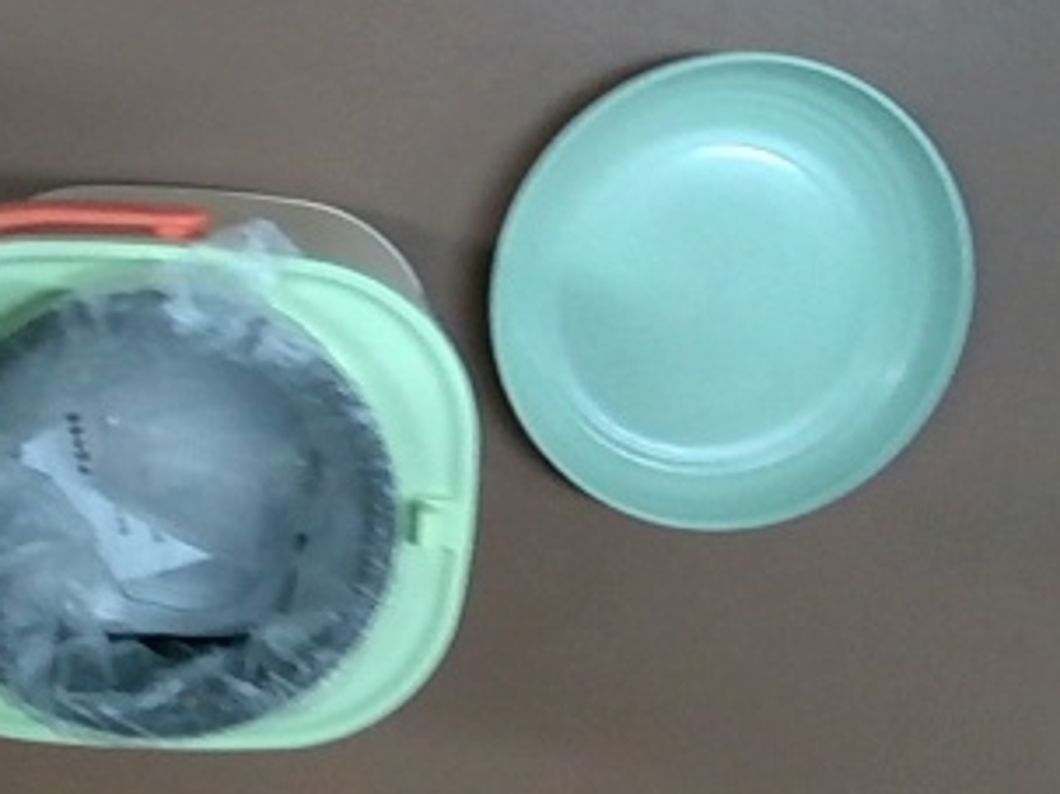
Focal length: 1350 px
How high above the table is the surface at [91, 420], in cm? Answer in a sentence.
Its height is 18.6 cm.
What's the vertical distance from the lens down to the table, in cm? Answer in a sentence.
The camera is at 54.7 cm.
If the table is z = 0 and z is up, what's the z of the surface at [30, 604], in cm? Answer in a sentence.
It's 18.3 cm up.
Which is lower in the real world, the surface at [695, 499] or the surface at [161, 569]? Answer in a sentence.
The surface at [695, 499] is lower.
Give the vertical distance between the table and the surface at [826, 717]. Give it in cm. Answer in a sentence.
It's 0.0 cm up.
